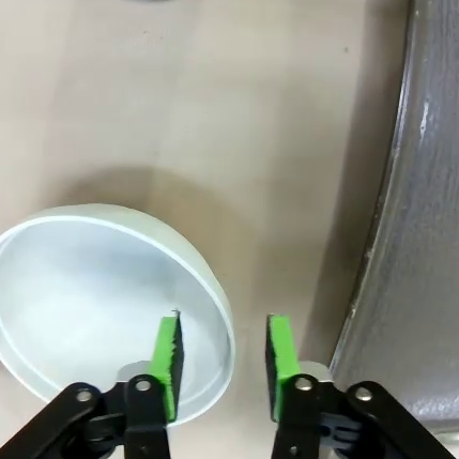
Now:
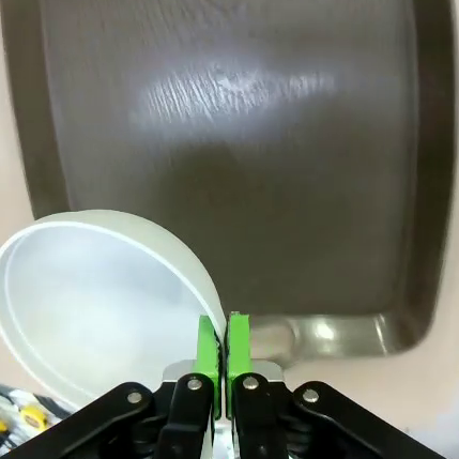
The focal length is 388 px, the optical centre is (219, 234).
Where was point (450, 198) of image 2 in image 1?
out of view
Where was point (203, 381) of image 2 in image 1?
on the gripper
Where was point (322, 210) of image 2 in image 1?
out of view
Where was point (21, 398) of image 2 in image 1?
hidden
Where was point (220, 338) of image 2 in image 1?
on the gripper
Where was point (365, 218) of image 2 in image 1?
out of view
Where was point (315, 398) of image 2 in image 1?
on the gripper
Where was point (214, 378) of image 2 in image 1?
on the gripper
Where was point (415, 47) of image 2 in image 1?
out of view
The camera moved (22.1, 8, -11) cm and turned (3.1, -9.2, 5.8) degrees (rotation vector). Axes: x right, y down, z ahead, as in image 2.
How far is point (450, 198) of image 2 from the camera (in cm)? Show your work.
Same point in image 1: out of view, so can't triangulate
Depth ≈ 20.9 cm
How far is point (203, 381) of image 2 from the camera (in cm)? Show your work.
Same point in image 1: it moves with the camera, so can't triangulate
Depth ≈ 10.2 cm
